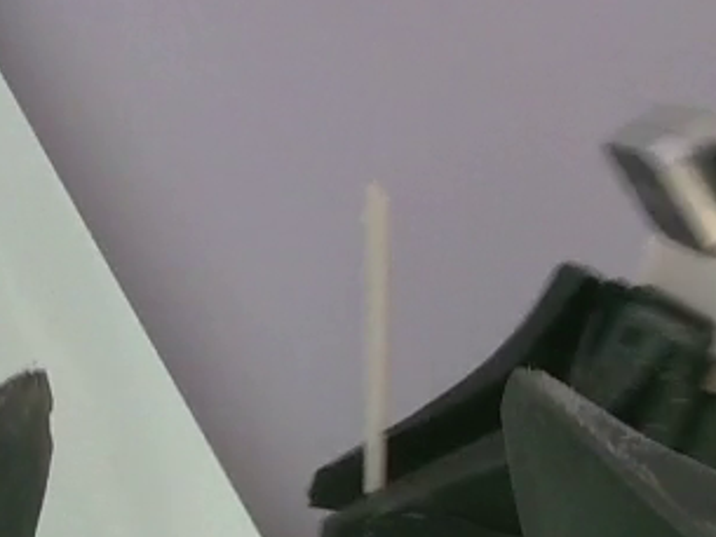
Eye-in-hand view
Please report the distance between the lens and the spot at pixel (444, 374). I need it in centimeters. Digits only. 80.8
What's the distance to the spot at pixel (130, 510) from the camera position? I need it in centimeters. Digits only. 60.5
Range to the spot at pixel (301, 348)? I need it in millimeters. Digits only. 834
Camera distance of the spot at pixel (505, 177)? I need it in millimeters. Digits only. 792
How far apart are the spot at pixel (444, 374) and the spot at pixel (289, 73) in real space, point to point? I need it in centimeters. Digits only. 29.8
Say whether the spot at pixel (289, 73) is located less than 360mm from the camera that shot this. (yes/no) no
